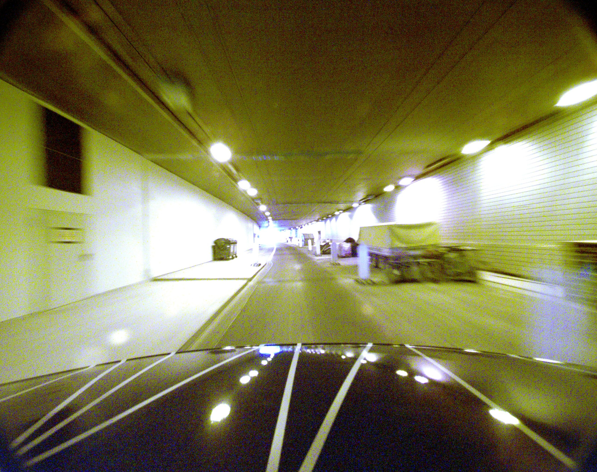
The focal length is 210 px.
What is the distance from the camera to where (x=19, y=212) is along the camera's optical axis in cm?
389

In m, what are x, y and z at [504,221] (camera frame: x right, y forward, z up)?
(6.41, 6.56, 0.53)

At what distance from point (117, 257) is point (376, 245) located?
8.93 metres

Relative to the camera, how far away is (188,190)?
10.3 m

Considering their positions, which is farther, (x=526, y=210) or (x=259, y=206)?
(x=259, y=206)

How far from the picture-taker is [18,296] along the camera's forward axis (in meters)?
3.86

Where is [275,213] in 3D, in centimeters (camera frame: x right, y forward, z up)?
(-287, 2445, 288)

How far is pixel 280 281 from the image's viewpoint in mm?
7940

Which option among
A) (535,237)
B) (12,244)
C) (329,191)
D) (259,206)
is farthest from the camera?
(259,206)

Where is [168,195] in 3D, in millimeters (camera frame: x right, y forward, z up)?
(-5416, 8627, 1774)

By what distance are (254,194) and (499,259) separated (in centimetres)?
1111

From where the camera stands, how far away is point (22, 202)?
3.94 meters

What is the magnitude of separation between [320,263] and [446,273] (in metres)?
7.25

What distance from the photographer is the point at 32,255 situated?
4.07 metres

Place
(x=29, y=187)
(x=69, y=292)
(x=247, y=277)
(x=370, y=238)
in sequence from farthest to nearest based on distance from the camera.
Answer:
(x=370, y=238) → (x=247, y=277) → (x=69, y=292) → (x=29, y=187)

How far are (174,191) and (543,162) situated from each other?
40.7ft

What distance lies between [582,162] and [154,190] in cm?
1219

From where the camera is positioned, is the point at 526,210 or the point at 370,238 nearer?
the point at 526,210

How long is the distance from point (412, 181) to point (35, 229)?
13031mm

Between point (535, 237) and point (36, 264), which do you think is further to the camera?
point (535, 237)

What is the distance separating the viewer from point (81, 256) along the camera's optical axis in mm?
4998

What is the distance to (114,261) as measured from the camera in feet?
19.5

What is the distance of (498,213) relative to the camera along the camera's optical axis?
6749 millimetres
